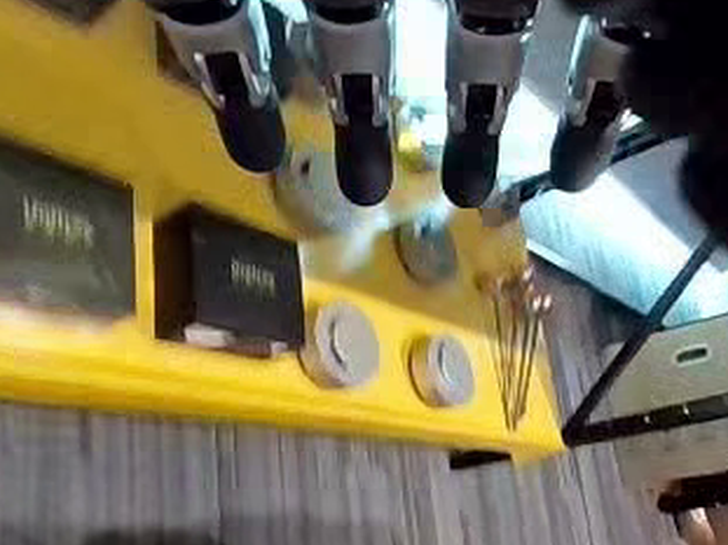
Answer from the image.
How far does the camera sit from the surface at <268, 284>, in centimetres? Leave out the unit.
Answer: 61.4
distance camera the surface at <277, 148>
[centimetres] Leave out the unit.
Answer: 18.7
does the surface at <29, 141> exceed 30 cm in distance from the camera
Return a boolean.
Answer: True
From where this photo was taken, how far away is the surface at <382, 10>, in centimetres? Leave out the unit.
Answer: 10.8
